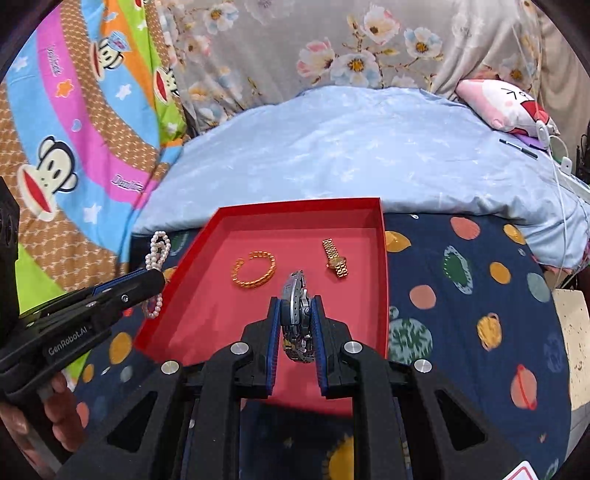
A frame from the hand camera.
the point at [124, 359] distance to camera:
22.5 cm.
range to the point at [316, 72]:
77.7 cm.
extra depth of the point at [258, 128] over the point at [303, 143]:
22.4 cm.
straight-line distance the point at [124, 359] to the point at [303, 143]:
55.6 cm.
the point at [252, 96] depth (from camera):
90.0 cm.
